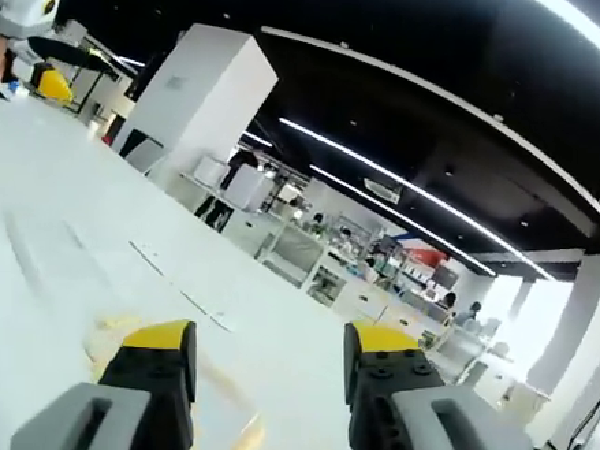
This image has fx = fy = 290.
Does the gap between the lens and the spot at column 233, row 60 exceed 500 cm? No.
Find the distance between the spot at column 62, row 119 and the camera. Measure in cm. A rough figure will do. ~120 cm.
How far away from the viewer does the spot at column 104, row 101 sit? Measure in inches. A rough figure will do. ~195 in.
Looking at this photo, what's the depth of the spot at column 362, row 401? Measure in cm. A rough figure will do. ~7 cm.
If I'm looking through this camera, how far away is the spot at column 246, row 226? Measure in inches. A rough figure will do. ~103 in.
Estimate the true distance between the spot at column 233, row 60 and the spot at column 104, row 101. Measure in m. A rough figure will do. ~4.22 m.
